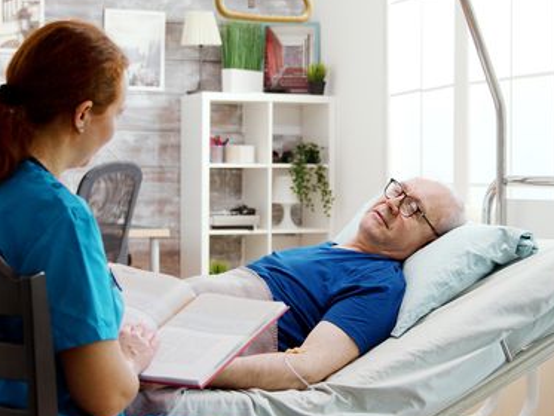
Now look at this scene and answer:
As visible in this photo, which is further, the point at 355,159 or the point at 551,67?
the point at 355,159

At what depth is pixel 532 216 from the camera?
291 cm

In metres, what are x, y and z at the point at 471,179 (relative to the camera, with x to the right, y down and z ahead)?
(0.81, -0.12, 4.39)

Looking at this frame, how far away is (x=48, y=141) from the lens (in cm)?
172

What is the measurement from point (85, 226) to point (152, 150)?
12.7 ft

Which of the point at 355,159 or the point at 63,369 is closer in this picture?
the point at 63,369

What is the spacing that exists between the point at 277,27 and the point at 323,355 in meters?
3.58

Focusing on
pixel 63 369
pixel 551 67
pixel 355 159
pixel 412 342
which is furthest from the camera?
pixel 355 159

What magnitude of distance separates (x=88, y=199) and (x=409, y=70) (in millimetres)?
1599

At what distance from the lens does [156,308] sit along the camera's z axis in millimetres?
2306

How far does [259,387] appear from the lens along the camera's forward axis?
215 centimetres

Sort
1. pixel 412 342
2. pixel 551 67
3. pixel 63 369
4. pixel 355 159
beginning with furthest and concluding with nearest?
pixel 355 159, pixel 551 67, pixel 412 342, pixel 63 369

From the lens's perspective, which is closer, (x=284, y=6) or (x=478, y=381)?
(x=478, y=381)

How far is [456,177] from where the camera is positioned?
4.45 m

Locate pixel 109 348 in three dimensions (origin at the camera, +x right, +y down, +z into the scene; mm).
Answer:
(-256, 214, 1642)

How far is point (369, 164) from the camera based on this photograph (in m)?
5.14

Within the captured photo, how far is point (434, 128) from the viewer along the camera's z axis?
466cm

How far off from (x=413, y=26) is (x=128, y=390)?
11.3ft

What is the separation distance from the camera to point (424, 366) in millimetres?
2161

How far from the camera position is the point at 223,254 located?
223 inches

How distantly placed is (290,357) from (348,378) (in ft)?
0.42

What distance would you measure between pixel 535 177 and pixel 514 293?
54 centimetres

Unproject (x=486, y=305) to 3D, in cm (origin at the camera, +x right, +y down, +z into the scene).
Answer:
(44, 21, 224)
